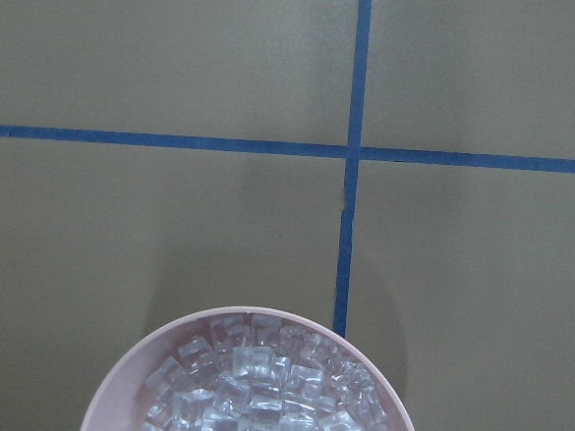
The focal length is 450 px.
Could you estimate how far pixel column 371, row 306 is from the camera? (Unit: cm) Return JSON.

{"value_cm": 35.0}

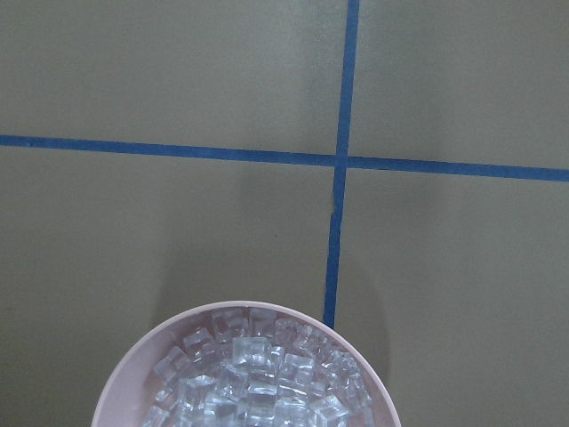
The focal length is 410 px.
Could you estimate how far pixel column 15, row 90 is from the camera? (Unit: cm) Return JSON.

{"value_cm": 38.8}

